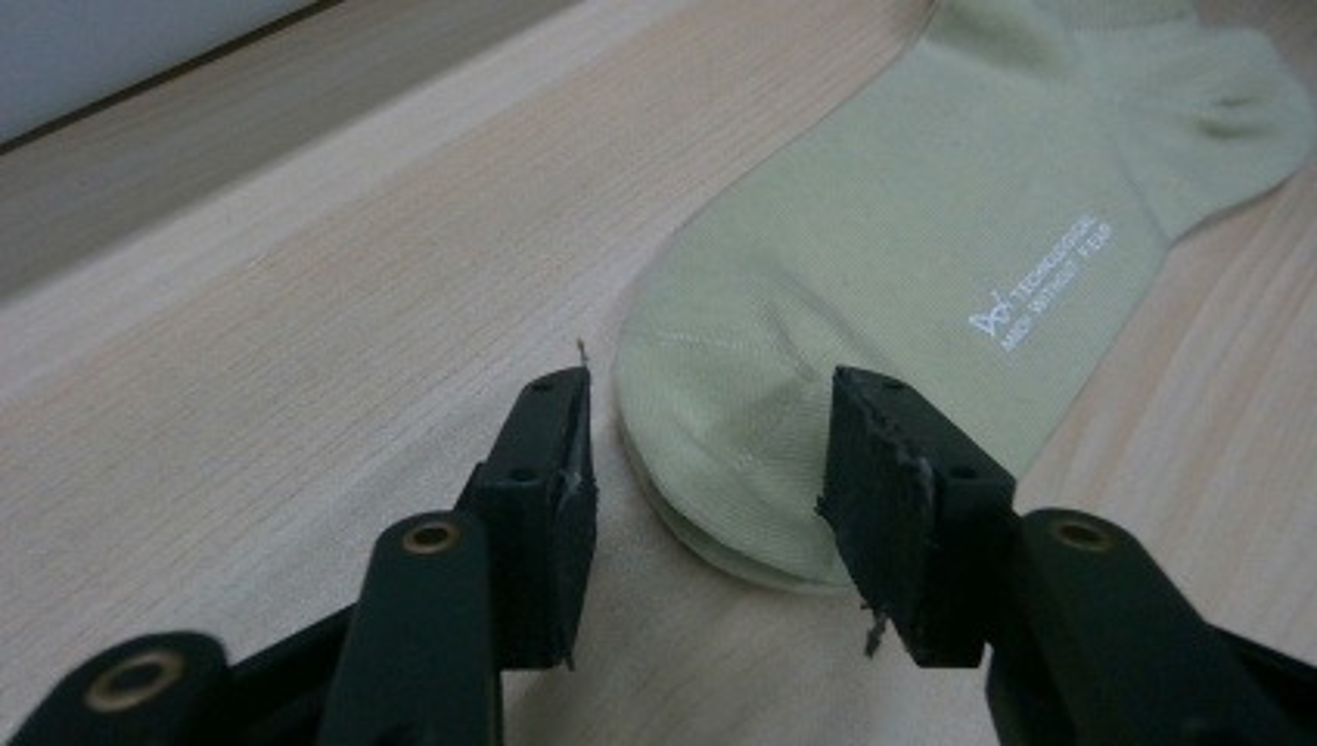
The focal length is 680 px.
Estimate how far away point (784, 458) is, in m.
0.100
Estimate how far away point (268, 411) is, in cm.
11.1
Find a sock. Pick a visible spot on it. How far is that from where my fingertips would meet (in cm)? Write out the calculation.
Where the fingertips would meet: pixel (719, 411), depth ≈ 11.2 cm
Sock: pixel (930, 250), depth ≈ 14.3 cm
Ahead = object depth - fingertip depth = 14.3 - 11.2 = 3.1 cm
Right of the fingertips ≈ 4.8 cm
Down from the fingertips ≈ -3.3 cm
Distance = sqrt(ahead^2 + right^2 + down^2) = sqrt(3.1^2 + 4.8^2 + (-3.3)^2) = 6.6 cm
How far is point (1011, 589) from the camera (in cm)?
6.3
